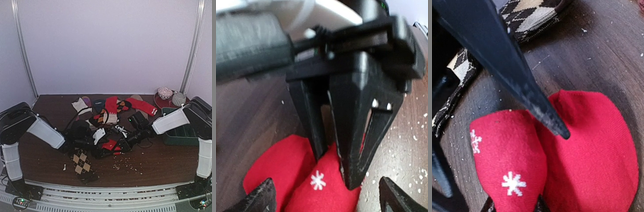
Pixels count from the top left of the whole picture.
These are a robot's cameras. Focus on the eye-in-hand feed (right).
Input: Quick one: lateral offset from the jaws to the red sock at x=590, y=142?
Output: Roughly 3.8 cm to the right for the red sock at x=590, y=142.
